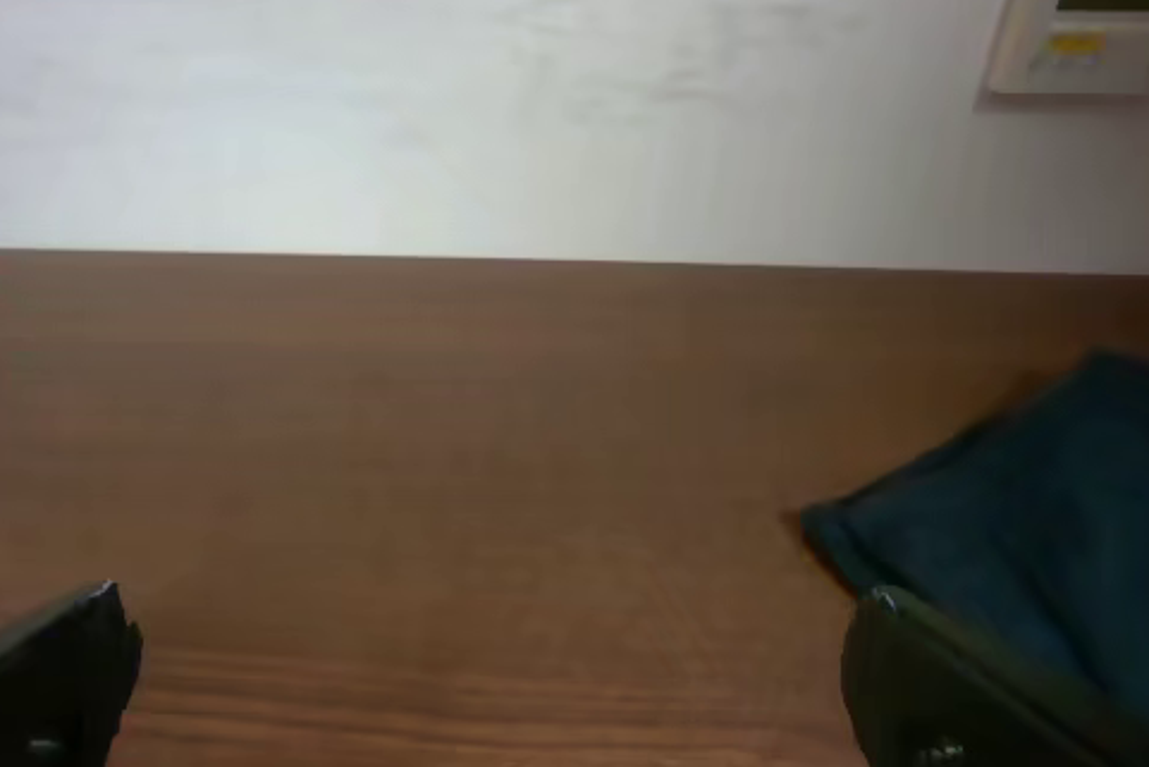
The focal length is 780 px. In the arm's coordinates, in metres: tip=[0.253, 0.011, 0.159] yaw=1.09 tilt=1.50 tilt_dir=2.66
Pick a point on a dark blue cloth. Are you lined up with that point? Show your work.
Dark blue cloth: pixel (1071, 524)
Where the gripper would land if lowered vertically: below the picture
Error right in the picture ≈ 0.262 m
Error up in the picture ≈ 0.199 m
Picture right, in the arm's axes = (cos(yaw), sin(yaw)) = (cos(1.09), sin(1.09)) = (0.462, 0.887)
Picture up, in the arm's axes = (-sin(yaw), cos(yaw)) = (-0.887, 0.462)
Move = error right × picture right + error up × picture up = 0.262 × (0.462, 0.887) + 0.199 × (-0.887, 0.462) = (-0.055, 0.324) m
Goal = tip + move = (0.253, 0.011) + (-0.055, 0.324) = (0.198, 0.335) m
Distance to move = √((-0.055)² + 0.324²) = 0.329 m
Lined up (within 0.02 m)? 0.329 ≥ 0.02, so no
